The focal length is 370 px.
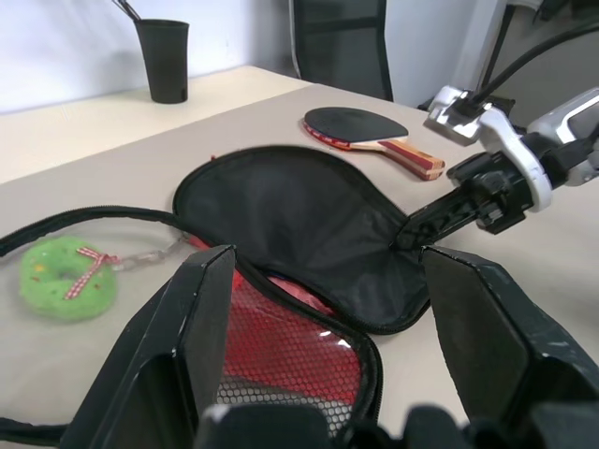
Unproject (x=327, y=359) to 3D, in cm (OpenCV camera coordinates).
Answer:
(1.6, 7.8, 21.5)

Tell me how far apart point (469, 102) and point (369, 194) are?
0.500ft

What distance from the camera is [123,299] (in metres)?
0.248

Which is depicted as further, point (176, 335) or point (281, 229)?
point (281, 229)

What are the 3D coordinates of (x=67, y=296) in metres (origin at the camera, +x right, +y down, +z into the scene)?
(-0.152, 0.047, 0.239)

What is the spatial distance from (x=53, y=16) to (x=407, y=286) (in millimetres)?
612

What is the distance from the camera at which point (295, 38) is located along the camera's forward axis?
2.798 feet

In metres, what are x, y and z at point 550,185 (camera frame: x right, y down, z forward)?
(0.183, -0.029, 0.267)

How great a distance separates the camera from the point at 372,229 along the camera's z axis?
34.7 cm

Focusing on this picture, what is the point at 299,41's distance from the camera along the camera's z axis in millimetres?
858

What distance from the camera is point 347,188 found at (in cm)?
40.2

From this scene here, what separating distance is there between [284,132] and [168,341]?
0.504m

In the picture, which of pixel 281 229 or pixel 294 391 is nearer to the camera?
pixel 294 391

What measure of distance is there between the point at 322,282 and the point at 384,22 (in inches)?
39.72

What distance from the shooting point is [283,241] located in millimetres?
320

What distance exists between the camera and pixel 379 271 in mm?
300

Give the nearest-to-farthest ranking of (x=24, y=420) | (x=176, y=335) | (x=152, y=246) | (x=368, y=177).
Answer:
(x=176, y=335), (x=24, y=420), (x=152, y=246), (x=368, y=177)

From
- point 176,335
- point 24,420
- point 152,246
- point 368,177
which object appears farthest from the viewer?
point 368,177

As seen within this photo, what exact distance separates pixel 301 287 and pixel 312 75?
761 millimetres

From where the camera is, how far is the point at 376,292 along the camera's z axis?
0.281 m

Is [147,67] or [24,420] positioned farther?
[147,67]

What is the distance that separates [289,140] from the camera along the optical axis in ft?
1.689
